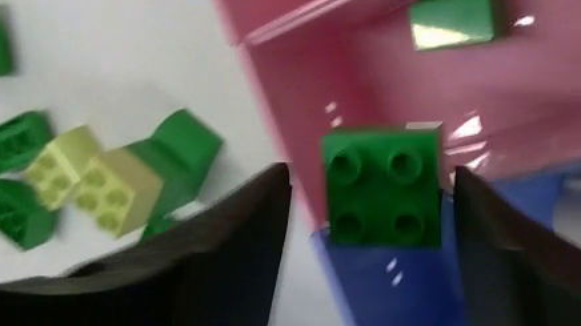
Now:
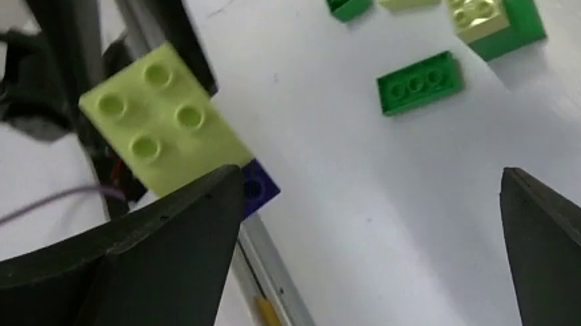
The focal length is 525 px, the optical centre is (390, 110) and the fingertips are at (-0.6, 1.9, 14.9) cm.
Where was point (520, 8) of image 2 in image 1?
[176, 136]
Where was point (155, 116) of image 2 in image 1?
out of view
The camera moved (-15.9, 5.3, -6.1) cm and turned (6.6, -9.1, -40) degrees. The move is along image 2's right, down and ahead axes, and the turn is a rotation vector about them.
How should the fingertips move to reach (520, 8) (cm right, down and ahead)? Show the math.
Match in image 1: (176, 136)
Lens distortion: small
Without the rotation = (176, 136) rotated by (-6.6, 9.1, 40) degrees = (274, 80)
Parallax in x = 274 - 520 = -246 px
Pixels from centre = 274 - 390 = -116 px
Depth = (focal length * move right - pixels from centre * move ahead) / parallax = (525 * (-15.9) - (-116) * (-6.1)) / (-246) = (-8347.5 - 707.6) / (-246) = -9055.1 / (-246) = 36.8 cm
Right of the camera = (x - centre x) * depth / focal length = (520 - 390) * 36.8 / 525 = 9.1 cm
Down from the camera = (y - centre y) * depth / focal length = (8 - 110) * 36.8 / 525 = -7.1 cm
Offset = (right, down, depth) - fingertips = (9.1, -7.1, 36.8) - (-0.6, 1.9, 14.9) = (9.7, -9.0, 21.9) cm
Is that point where the fingertips would close? no
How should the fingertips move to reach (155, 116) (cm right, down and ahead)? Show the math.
Match in image 1: out of view, so can't triangulate
Depth ~ 16.2 cm
Right of the camera = (x - centre x) * depth / focal length = (155 - 390) * 16.2 / 525 = -7.3 cm
Down from the camera = (y - centre y) * depth / focal length = (116 - 110) * 16.2 / 525 = 0.2 cm
Offset = (right, down, depth) - fingertips = (-7.3, 0.2, 16.2) - (-0.6, 1.9, 14.9) = (-6.7, -1.7, 1.3) cm
Is that point where the fingertips would close? no
